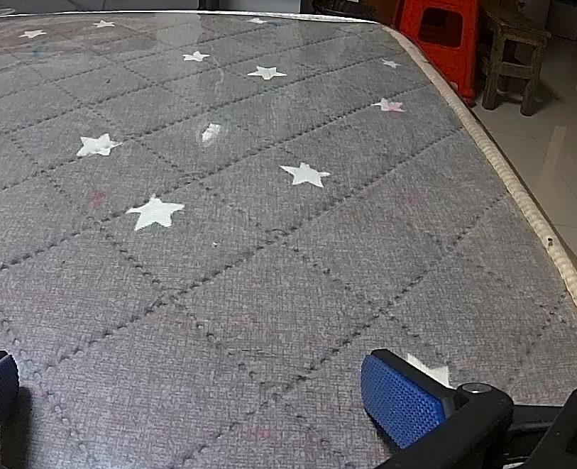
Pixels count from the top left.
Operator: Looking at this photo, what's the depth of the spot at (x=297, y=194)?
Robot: 232 millimeters
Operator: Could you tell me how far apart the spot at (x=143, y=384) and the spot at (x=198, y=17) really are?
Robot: 388 millimeters
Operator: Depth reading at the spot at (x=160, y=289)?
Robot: 177 millimeters
